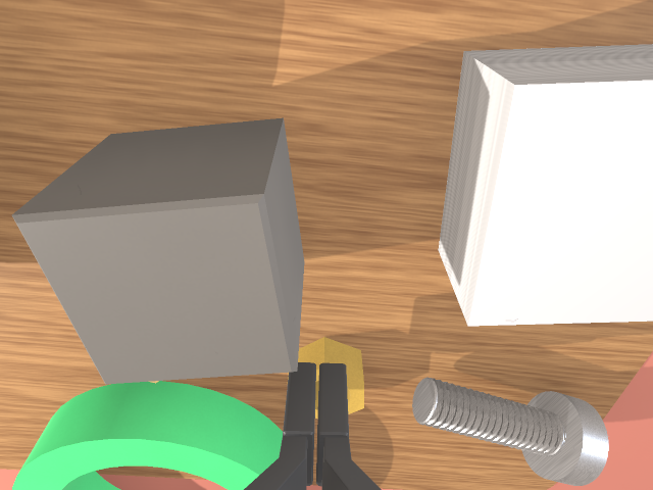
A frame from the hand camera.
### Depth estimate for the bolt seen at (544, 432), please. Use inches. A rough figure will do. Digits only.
6

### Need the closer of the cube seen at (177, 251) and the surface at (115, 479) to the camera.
cube seen at (177, 251)

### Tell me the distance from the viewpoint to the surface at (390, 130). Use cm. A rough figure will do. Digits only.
11

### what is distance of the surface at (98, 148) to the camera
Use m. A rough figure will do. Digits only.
0.10

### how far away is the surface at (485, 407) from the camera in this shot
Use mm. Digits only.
148

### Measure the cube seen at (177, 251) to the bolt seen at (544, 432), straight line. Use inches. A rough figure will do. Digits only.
6

